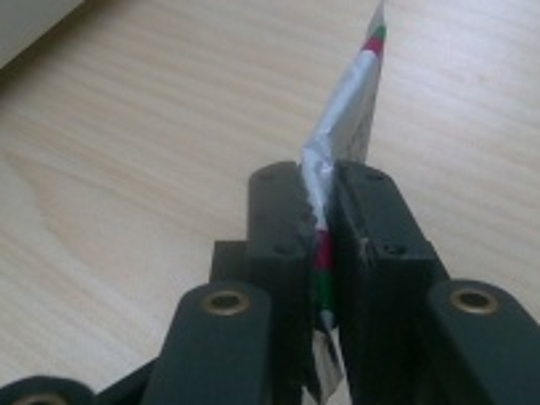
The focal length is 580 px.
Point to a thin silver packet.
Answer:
(350, 101)

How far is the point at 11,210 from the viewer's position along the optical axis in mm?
186

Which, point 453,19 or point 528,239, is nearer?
point 528,239

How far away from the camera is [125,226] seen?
0.184m

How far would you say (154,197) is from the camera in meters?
0.191

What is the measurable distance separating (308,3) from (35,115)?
0.129m

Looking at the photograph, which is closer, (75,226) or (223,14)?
(75,226)

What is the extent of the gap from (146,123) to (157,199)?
0.118 feet

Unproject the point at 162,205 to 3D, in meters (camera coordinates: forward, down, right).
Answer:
(0.190, 0.001, -0.035)

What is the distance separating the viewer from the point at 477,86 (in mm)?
230

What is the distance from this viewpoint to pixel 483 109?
0.727 feet

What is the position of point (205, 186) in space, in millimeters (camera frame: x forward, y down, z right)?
(195, -6, -22)

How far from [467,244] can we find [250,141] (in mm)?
81

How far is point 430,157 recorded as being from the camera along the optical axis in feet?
0.675

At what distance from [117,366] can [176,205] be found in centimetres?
5.5

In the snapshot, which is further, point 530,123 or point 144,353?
point 530,123

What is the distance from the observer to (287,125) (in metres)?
0.213

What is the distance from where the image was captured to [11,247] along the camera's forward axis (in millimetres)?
178
